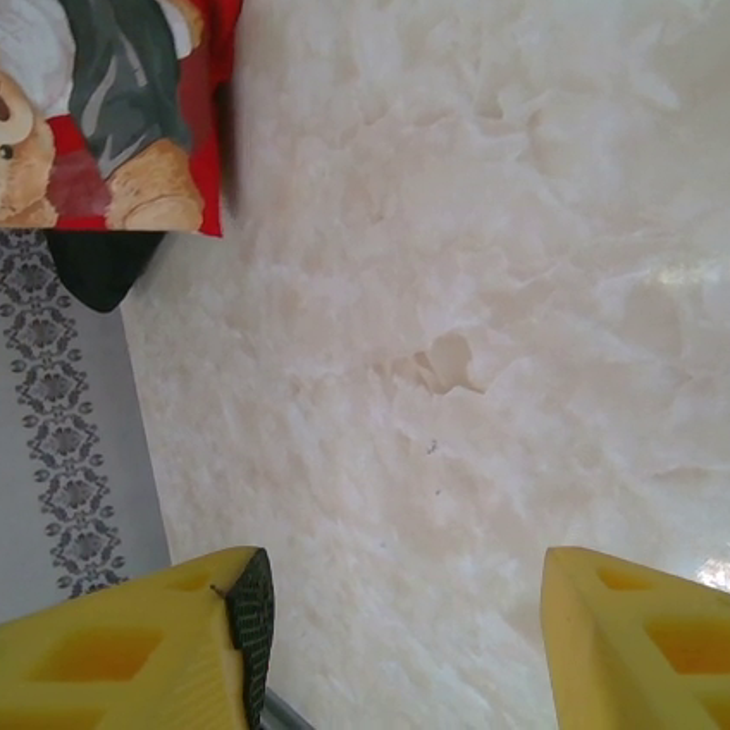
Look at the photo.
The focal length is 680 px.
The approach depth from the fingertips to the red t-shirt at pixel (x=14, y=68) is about 310 millimeters.
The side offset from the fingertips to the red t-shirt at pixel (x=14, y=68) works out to 204 millimeters left.
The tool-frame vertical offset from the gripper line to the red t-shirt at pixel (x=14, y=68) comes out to 40 millimeters up.
